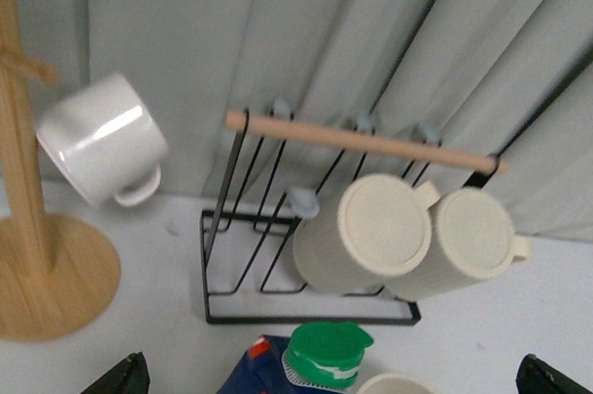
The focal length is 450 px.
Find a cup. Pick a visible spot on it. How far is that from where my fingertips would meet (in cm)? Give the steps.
Where the fingertips would meet: at (323, 358), depth ≈ 10.2 cm
Cup: at (100, 136), depth ≈ 28.6 cm
Forward = object depth - fingertip depth = 28.6 - 10.2 = 18.4 cm
Right of the fingertips ≈ -12.5 cm
Down from the fingertips ≈ -10.2 cm
Distance = √(forward² + right² + down²) = √(18.4² + (-12.5)² + (-10.2)²) = 24.5 cm
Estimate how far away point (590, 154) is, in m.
0.46
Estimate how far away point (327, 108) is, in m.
0.40
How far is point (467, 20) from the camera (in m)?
0.33
